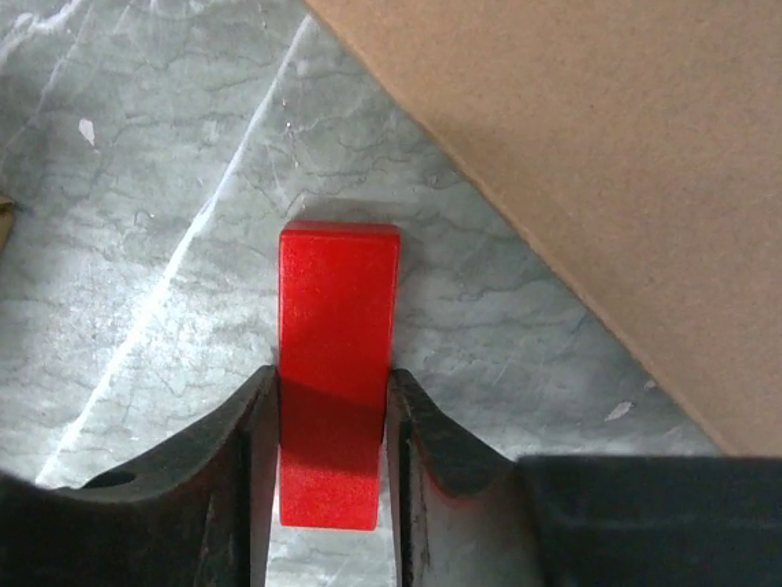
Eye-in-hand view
**Question:** If the cardboard at 613,115 were pushed sideways toward the image's nearest edge, would it go right or left?
**Answer:** Right.

**Question:** Is the horizontal gap from the cardboard at 613,115 to the right edge bigger than half the image width?
**Answer:** No.

